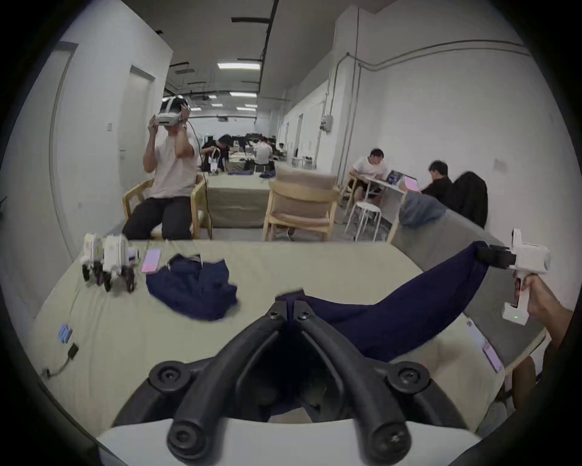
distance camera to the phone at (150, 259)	0.6 m
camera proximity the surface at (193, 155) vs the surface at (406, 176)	the surface at (193, 155)
